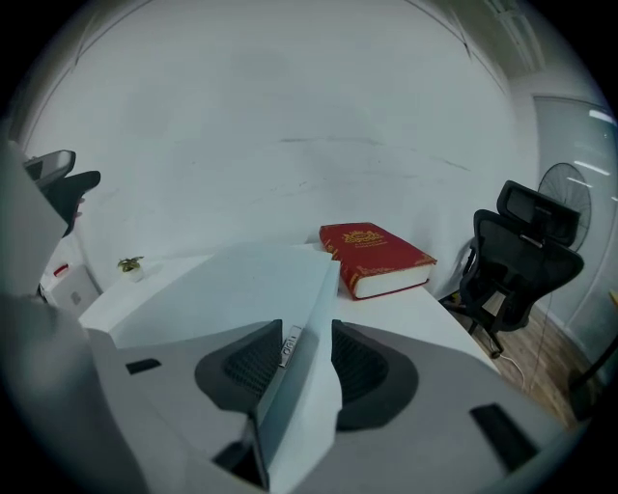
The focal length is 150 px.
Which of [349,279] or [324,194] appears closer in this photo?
[349,279]

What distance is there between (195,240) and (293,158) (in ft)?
1.357

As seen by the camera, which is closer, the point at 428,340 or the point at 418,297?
the point at 428,340

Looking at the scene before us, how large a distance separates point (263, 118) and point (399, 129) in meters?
0.459

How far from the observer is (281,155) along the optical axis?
1.230ft

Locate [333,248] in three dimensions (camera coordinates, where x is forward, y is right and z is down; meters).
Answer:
(0.310, 0.054, 0.000)

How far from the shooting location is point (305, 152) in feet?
1.253

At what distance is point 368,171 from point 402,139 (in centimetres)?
19.6

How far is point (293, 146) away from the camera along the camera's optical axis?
36.8 cm

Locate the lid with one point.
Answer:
(241, 280)

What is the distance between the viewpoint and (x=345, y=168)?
418 millimetres

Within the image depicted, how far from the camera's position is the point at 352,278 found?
211 mm

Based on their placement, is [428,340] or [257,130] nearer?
[428,340]

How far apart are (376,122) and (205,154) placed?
54.6cm

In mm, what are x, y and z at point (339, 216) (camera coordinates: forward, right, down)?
(480, 105, -109)

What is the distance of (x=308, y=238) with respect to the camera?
49.4cm

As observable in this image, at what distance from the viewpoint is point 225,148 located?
0.335 m

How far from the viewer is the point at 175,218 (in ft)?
1.242
